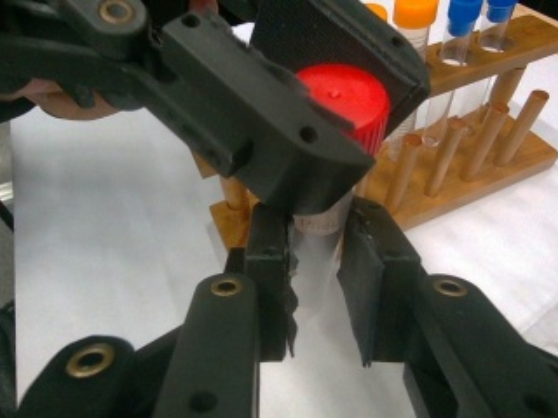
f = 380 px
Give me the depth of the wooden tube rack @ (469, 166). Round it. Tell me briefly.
Estimated at 0.24m.

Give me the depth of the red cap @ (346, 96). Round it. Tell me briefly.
Estimated at 0.06m.

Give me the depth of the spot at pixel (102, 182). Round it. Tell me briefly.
Estimated at 0.30m.

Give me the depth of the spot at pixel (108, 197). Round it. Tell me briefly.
Estimated at 0.29m.

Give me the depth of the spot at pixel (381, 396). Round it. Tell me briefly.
Estimated at 0.19m.

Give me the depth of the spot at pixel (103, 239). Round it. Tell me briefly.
Estimated at 0.26m.

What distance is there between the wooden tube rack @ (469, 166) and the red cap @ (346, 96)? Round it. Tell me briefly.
Best guess: 0.21m.

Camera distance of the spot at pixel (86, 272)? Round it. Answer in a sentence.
I'd say 0.24m.

